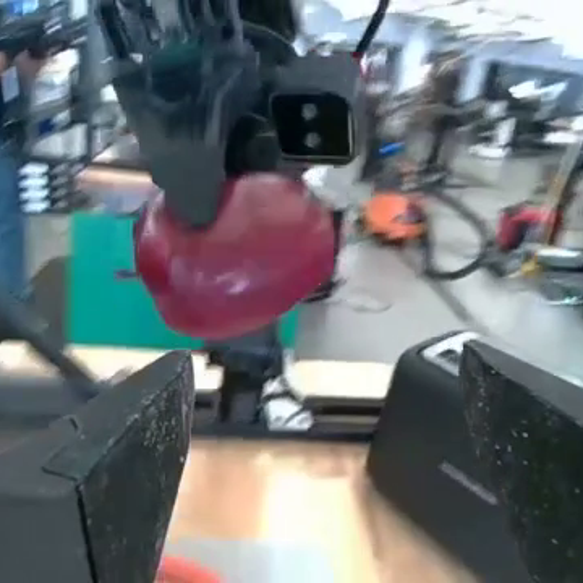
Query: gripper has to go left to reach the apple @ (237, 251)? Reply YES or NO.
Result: YES.
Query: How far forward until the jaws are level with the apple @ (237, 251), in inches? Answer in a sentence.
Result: The forward offset of the apple @ (237, 251) from the gripper's fingertips along the gripper's axis is 4 inches.
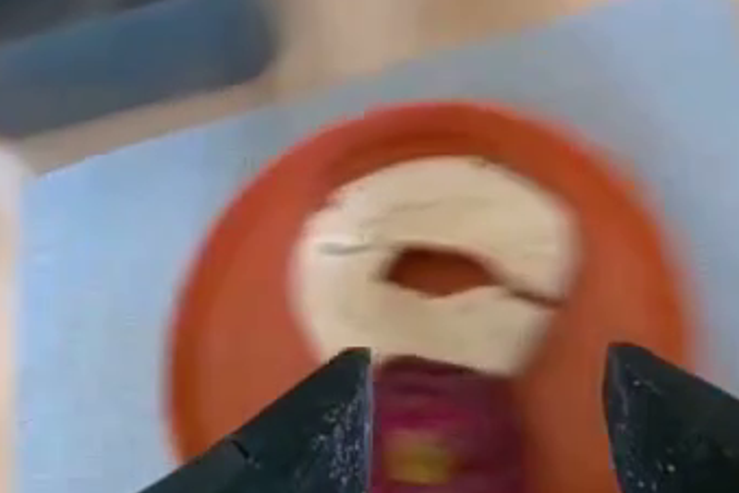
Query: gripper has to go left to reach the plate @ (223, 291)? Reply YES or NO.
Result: YES.
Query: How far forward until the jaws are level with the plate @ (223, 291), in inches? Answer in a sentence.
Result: The forward offset of the plate @ (223, 291) from the gripper's fingertips along the gripper's axis is 7 inches.
